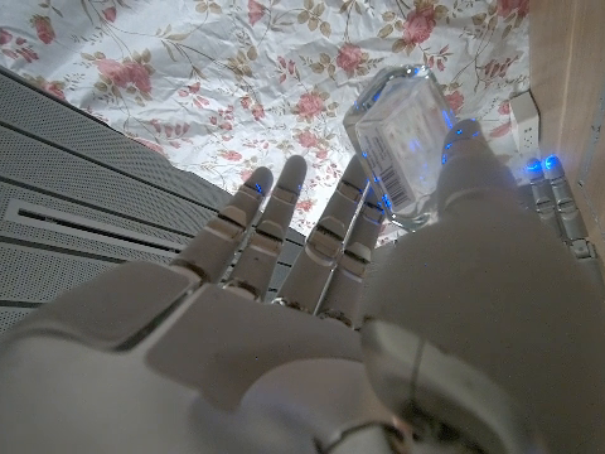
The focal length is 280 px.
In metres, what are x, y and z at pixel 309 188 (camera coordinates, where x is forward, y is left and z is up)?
(0.869, -0.025, 0.107)

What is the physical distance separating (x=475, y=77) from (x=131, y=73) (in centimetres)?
69.3

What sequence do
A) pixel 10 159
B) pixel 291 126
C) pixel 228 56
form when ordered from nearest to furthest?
pixel 228 56
pixel 291 126
pixel 10 159

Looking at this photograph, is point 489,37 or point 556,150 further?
point 556,150

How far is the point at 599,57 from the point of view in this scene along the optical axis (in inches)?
12.01

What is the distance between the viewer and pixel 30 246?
1128 mm

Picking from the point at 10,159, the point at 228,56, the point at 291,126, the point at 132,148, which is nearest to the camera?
the point at 228,56

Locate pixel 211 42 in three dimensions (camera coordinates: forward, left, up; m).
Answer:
(0.533, 0.161, 0.305)

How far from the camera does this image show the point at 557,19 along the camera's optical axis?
0.380 m

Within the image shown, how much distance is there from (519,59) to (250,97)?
1.867ft

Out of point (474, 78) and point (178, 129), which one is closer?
point (474, 78)

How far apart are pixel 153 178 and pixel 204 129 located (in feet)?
3.261

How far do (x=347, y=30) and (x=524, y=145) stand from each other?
554mm

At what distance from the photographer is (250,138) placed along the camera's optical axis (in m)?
0.697

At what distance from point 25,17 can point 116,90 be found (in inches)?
5.59

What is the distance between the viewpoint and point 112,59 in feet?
1.865

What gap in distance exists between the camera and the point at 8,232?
1.096 metres

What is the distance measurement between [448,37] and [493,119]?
1.054 feet

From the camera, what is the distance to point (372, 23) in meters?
0.488

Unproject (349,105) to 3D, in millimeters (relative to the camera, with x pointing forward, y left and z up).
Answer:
(608, -104, 240)

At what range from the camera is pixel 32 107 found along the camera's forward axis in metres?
1.250

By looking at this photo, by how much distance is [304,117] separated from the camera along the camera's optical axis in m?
0.634

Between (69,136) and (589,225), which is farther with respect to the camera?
(69,136)
